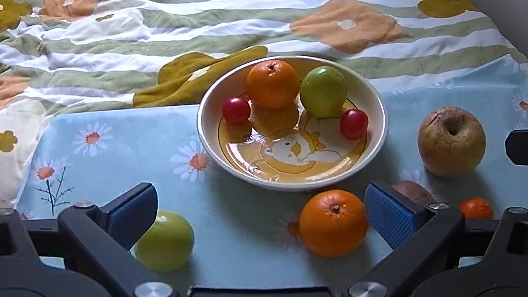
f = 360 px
Prompt: Reading the photo as a north-up map, which of the big orange at 332,223 or the green apple at 324,86 would you reach first when walking in from its northern edge?
Response: the green apple

Prompt: Viewed upside down, would the big orange at 332,223 look higher in the photo than the green apple at 324,86?
Response: yes

